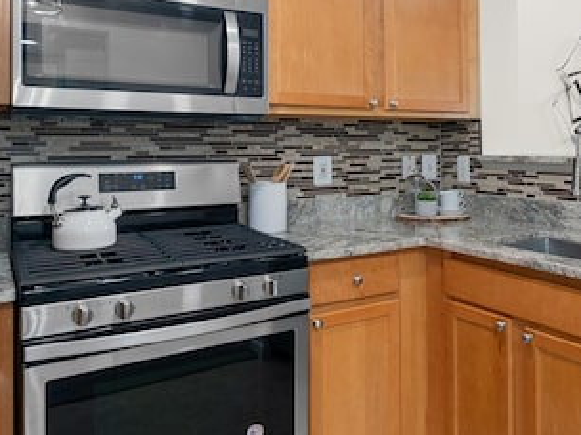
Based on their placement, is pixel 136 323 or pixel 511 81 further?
pixel 511 81

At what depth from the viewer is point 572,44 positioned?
3.61m

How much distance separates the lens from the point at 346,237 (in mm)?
2043

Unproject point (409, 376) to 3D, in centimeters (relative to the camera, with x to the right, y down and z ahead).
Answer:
(43, 55, 208)

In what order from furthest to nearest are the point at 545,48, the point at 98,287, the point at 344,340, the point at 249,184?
the point at 545,48, the point at 249,184, the point at 344,340, the point at 98,287

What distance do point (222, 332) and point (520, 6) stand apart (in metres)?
3.10

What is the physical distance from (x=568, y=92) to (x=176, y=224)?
2871 mm

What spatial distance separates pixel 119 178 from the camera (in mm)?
2016

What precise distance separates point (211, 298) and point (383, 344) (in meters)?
0.70

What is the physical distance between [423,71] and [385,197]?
61 centimetres

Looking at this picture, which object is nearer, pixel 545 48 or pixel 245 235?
pixel 245 235

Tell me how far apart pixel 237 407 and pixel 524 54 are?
296 centimetres

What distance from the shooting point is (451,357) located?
6.57ft

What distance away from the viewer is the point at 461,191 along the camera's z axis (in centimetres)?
256

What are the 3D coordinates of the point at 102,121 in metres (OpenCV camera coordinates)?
(-0.63, -0.34, 2.05)

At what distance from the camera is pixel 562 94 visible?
365 cm

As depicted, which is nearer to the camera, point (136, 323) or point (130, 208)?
point (136, 323)

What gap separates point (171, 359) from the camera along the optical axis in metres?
1.59

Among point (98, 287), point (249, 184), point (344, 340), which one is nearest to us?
point (98, 287)

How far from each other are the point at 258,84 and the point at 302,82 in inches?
8.0

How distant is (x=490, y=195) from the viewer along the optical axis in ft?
8.13

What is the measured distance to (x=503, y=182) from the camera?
2409 mm

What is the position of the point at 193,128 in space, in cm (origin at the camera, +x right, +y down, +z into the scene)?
(-35, -34, 220)
